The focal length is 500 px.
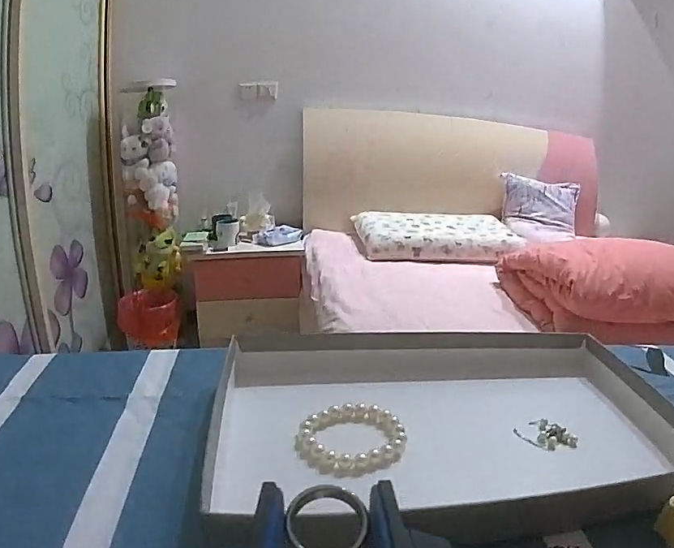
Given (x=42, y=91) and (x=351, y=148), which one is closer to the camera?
(x=42, y=91)

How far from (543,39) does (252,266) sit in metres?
1.837

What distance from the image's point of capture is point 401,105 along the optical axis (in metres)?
2.232

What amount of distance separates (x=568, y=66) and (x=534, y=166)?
62.5 centimetres

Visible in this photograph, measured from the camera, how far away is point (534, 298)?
145.6cm

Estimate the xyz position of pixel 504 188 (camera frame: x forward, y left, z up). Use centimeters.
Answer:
(229.0, -79.7, 43.2)

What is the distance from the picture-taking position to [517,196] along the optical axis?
222.0cm

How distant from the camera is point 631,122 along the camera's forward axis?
2364 mm

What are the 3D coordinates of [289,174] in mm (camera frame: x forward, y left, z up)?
(2255, 215, 458)

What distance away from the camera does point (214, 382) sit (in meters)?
0.388

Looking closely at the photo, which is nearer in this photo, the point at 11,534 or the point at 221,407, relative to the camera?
the point at 11,534

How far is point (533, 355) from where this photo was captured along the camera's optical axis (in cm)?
42.2

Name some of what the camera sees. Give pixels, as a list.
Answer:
- white pearl bracelet (350, 438)
- silver ring (328, 527)

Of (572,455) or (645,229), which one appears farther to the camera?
(645,229)

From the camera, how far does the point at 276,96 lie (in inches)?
84.84

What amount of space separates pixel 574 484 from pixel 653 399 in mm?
118

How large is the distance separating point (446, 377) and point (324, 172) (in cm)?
189.0

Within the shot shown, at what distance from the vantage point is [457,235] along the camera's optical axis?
76.46 inches
